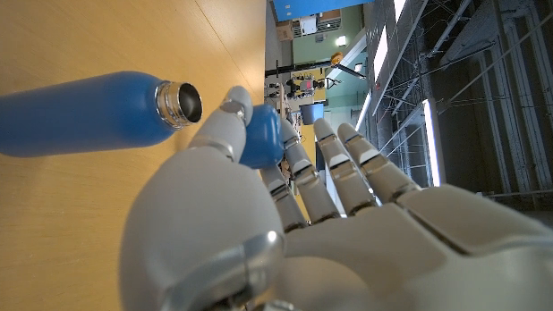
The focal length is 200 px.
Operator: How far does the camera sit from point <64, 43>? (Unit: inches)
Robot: approx. 11.4 in
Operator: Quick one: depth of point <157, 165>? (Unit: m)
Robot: approx. 0.431 m
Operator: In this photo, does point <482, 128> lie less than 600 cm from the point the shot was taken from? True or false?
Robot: true
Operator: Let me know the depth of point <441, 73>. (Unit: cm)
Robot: approx. 423.3 cm
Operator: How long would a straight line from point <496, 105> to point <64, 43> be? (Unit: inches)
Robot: approx. 195.6 in
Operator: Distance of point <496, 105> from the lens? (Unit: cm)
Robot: approx. 331.0 cm
